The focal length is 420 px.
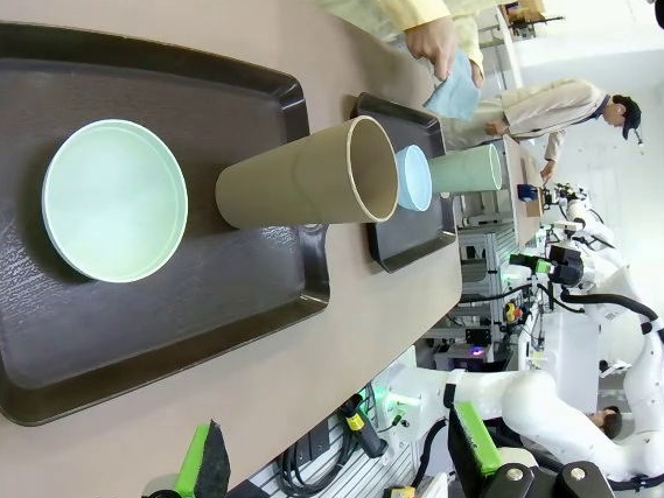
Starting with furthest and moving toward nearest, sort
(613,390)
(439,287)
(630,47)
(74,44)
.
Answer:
(613,390), (630,47), (439,287), (74,44)

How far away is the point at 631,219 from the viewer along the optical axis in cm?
372.6

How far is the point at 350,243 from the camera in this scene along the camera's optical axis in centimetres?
64.1

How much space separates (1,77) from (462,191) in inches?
29.11

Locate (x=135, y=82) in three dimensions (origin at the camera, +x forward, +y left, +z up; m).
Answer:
(0.330, 0.173, 0.151)

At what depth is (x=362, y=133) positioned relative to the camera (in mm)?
360

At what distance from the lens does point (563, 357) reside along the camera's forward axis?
222.1cm

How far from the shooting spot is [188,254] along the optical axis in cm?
38.2

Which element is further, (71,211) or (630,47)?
(630,47)

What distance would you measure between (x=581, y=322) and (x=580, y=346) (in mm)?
150

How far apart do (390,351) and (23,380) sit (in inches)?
24.12

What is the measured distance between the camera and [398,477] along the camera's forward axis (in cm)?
104.2

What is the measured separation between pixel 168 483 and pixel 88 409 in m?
0.237

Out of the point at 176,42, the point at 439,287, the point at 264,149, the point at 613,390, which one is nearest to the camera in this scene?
the point at 176,42

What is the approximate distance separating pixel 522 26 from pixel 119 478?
14.756ft

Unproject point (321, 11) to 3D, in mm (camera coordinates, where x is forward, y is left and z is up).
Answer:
(633, 15, 398)

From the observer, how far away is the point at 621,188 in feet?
12.347

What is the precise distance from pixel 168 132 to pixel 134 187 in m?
0.083

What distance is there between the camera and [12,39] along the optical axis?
219 millimetres

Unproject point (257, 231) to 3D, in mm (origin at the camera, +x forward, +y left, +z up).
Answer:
(468, 83, 20)

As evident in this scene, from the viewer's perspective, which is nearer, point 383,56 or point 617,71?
point 383,56

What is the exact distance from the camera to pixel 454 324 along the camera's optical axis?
112.81 inches

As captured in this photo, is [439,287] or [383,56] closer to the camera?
[383,56]
